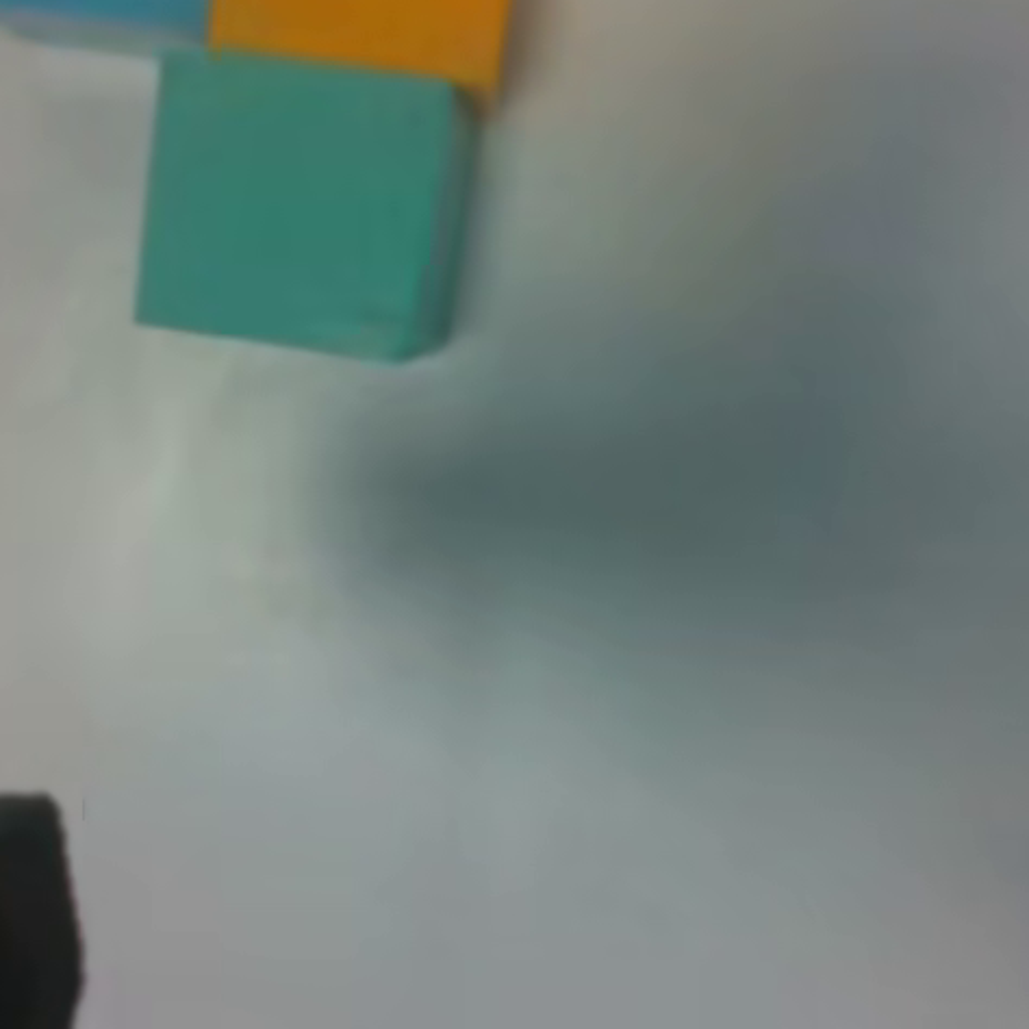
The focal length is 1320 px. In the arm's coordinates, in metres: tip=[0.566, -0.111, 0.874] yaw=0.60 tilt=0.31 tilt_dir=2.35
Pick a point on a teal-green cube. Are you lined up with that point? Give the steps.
Teal-green cube: pixel (300, 200)
Spot straight below the gripper: (534, 630)
Offset right in the image ≈ -0.031 m
Offset up in the image ≈ 0.066 m
Image right, in the arm's axes = (cos(yaw), sin(yaw)) = (cos(0.60), sin(0.60)) = (0.825, 0.565)
Image up, in the arm's axes = (-sin(yaw), cos(yaw)) = (-0.565, 0.825)
Move = offset right · image right + offset up · image up = -0.031 · (0.825, 0.565) + 0.066 · (-0.565, 0.825) = (-0.063, 0.037) m
New position = tip + move = (0.566, -0.111) + (-0.063, 0.037) = (0.503, -0.074) m
Length of the move = √((-0.063)² + 0.037²) = 0.073 m
Lined up (within 0.02 m)? 0.073 ≥ 0.02, so no
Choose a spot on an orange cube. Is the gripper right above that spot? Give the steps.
Orange cube: pixel (357, 33)
Spot straight below the gripper: (534, 630)
Offset right in the image ≈ -0.024 m
Offset up in the image ≈ 0.088 m
Image right, in the arm's axes = (cos(yaw), sin(yaw)) = (cos(0.60), sin(0.60)) = (0.825, 0.565)
Image up, in the arm's axes = (-sin(yaw), cos(yaw)) = (-0.565, 0.825)
Move = offset right · image right + offset up · image up = -0.024 · (0.825, 0.565) + 0.088 · (-0.565, 0.825) = (-0.070, 0.059) m
New position = tip + move = (0.566, -0.111) + (-0.070, 0.059) = (0.496, -0.052) m
Length of the move = √((-0.070)² + 0.059²) = 0.092 m
Lined up (within 0.02 m)? 0.092 ≥ 0.02, so no
